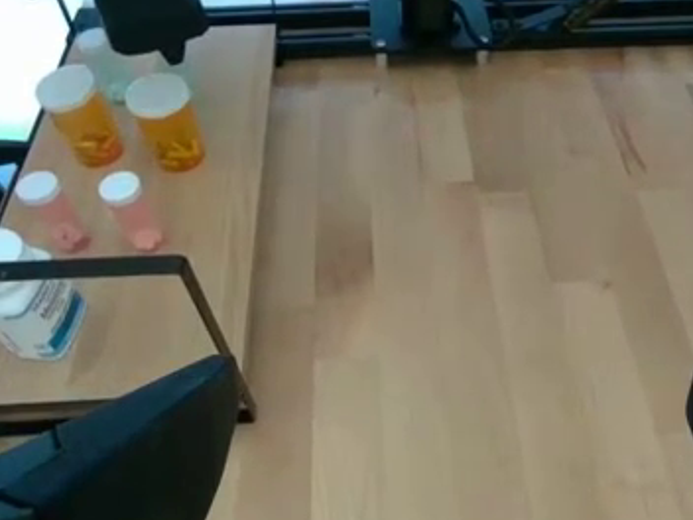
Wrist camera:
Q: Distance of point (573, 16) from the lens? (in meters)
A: 0.649
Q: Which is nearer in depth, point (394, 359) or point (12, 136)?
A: point (394, 359)
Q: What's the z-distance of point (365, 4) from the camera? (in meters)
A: 0.708
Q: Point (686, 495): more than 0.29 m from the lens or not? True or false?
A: true
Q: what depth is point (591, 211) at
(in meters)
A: 0.538
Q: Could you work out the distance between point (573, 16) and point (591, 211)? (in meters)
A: 0.240
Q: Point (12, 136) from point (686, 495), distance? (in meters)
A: 1.989
